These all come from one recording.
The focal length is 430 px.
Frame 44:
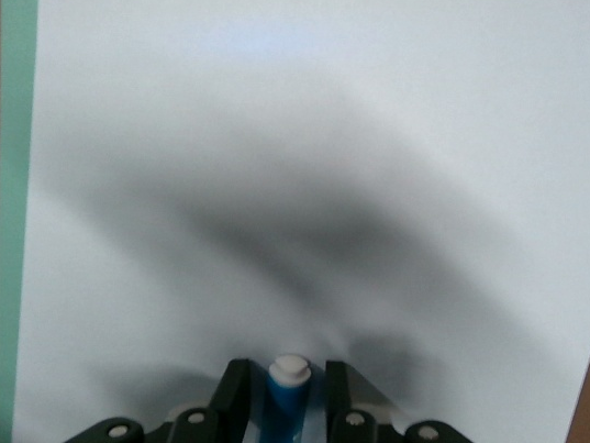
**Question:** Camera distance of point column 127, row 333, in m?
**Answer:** 0.16 m

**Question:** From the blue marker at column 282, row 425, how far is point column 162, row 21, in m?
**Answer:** 0.14 m

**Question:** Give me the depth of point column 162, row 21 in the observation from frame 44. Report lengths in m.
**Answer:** 0.14 m

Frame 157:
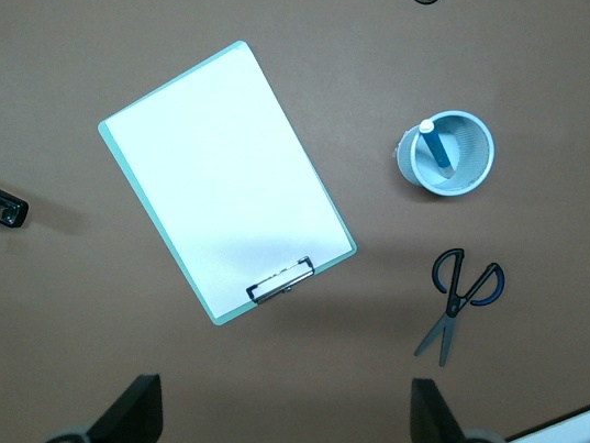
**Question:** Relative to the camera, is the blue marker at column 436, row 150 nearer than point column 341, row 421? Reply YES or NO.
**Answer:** YES

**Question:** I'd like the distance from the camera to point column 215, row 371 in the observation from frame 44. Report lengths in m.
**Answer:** 0.16 m

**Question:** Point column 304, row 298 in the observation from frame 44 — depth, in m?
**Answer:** 0.15 m

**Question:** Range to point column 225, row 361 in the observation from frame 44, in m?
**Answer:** 0.16 m

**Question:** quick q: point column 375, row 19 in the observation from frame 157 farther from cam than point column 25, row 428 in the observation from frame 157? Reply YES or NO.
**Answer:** NO

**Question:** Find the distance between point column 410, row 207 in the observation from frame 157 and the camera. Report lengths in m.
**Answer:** 0.55 m

